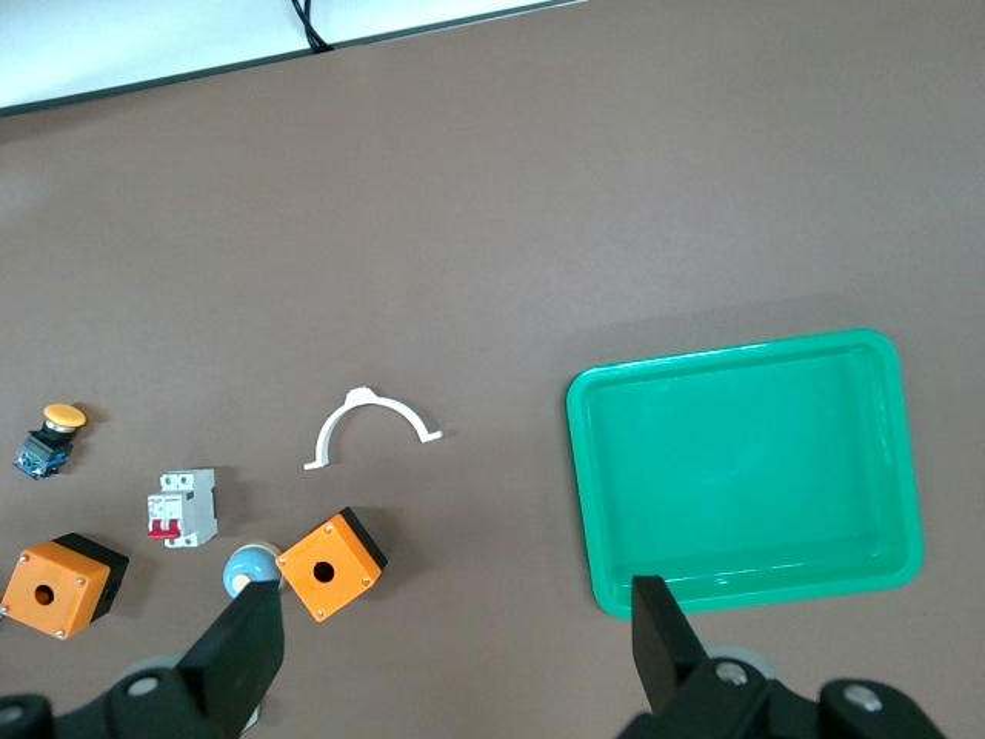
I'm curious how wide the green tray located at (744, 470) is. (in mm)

334 mm

